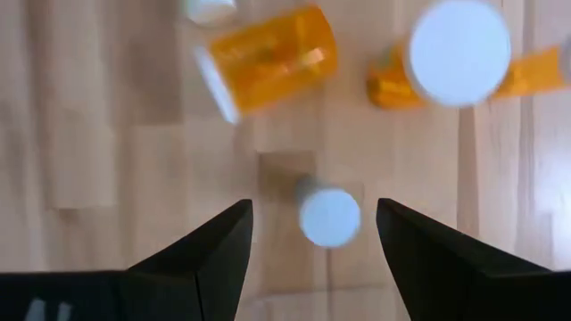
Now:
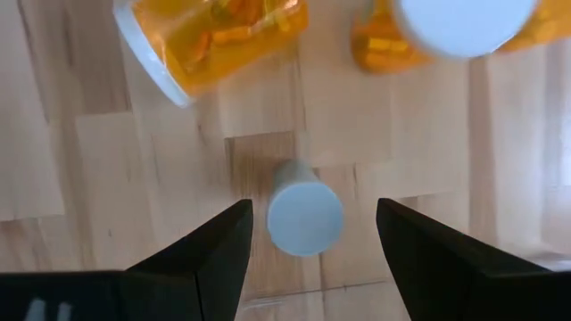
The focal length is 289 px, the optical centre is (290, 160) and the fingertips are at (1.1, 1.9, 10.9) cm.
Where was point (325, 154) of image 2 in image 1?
[339, 171]
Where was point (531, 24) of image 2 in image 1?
[507, 81]
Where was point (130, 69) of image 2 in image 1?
[186, 92]
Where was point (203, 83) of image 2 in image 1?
[250, 106]
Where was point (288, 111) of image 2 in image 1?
[311, 134]
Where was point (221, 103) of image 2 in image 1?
[255, 125]
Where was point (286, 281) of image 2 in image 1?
[298, 280]
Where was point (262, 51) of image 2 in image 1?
[296, 87]
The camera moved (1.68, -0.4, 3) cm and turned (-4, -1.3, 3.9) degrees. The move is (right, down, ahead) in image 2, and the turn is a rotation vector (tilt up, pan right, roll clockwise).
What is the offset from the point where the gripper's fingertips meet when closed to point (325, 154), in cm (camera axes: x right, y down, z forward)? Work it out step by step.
Same point in image 1: (339, 171)
Lens distortion: small
Without the rotation = (339, 171) rotated by (4, 1.3, -3.9) degrees = (346, 147)
Disparity in x = 346 - 325 = 21 px
Pixels from centre = 346 - 290 = 56 px
Depth = (focal length * move right - pixels from centre * move ahead) / disparity = (289 * 1.68 - 56 * 3) / 21 = (485.52 - 168) / 21 = 317.52 / 21 = 15.1 cm
Right of the camera = (x - centre x) * depth / focal length = (325 - 290) * 15.1 / 289 = 1.8 cm
Down from the camera = (y - centre y) * depth / focal length = (154 - 160) * 15.1 / 289 = -0.3 cm
Offset = (right, down, depth) - fingertips = (1.8, -0.3, 15.1) - (1.1, 1.9, 10.9) = (0.7, -2.2, 4.2) cm
Is that point where the fingertips would close? no
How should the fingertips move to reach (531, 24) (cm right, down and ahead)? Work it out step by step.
Same point in image 1: (507, 81)
Lens distortion: small
Without the rotation = (507, 81) rotated by (4, 1.3, -3.9) degrees = (516, 42)
Disparity in y = 42 - 24 = 18 px
Pixels from centre = 42 - 160 = -118 px
Depth = (focal length * move down - pixels from centre * move ahead) / disparity = (289 * (-0.4) - (-118) * 3) / 18 = (-115.6 - (-354)) / 18 = 238.4 / 18 = 13.2 cm
Right of the camera = (x - centre x) * depth / focal length = (531 - 290) * 13.2 / 289 = 11.0 cm
Down from the camera = (y - centre y) * depth / focal length = (24 - 160) * 13.2 / 289 = -6.2 cm
Offset = (right, down, depth) - fingertips = (11.0, -6.2, 13.2) - (1.1, 1.9, 10.9) = (9.9, -8.1, 2.3) cm
Is that point where the fingertips would close? no
